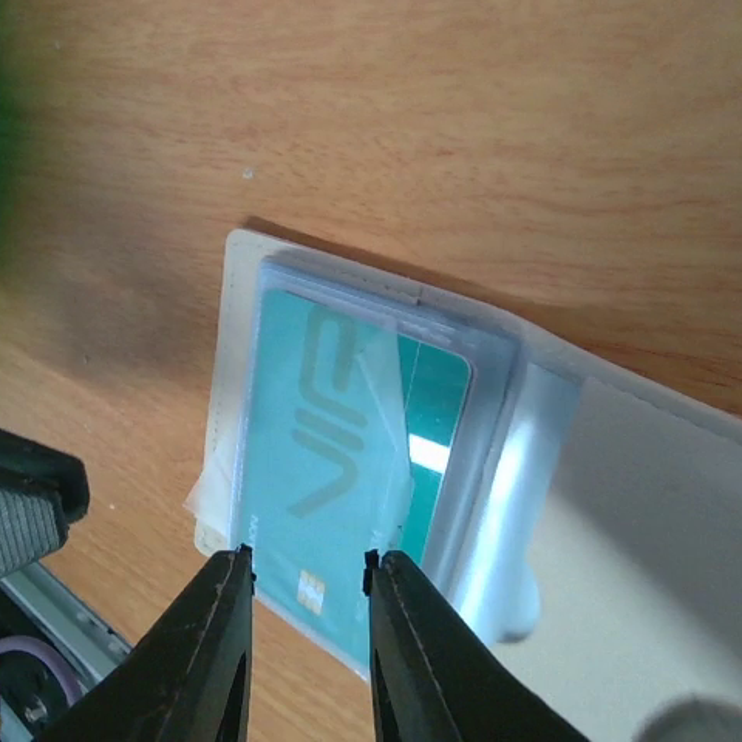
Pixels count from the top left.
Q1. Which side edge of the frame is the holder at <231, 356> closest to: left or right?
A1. left

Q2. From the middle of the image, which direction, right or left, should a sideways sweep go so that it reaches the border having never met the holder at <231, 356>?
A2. right

